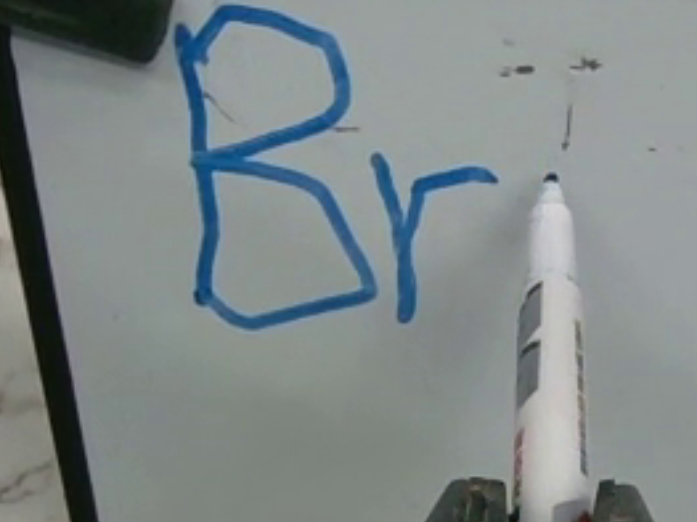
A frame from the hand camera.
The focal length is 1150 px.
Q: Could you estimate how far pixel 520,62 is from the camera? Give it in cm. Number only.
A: 20.2
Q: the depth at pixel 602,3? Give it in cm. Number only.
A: 19.5
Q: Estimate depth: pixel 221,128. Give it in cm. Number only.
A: 21.5
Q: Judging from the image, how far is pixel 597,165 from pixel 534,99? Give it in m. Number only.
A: 0.017
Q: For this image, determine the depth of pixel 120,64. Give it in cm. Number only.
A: 21.2
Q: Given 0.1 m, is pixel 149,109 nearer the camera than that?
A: no
